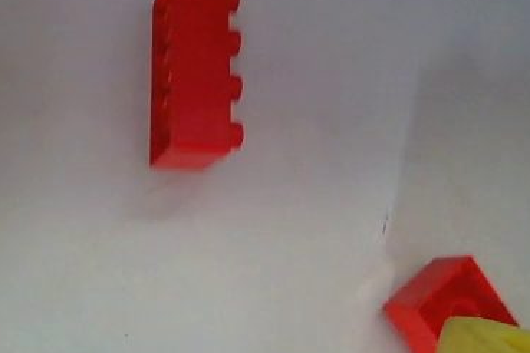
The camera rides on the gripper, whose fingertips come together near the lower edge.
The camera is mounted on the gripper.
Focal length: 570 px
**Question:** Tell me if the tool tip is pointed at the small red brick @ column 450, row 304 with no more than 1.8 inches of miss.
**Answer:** no

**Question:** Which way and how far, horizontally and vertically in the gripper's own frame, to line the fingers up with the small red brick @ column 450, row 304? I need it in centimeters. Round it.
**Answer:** right 8 centimeters, down 6 centimeters

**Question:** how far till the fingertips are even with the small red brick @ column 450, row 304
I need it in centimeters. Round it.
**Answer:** 8 centimeters

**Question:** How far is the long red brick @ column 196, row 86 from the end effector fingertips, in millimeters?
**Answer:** 94 millimeters

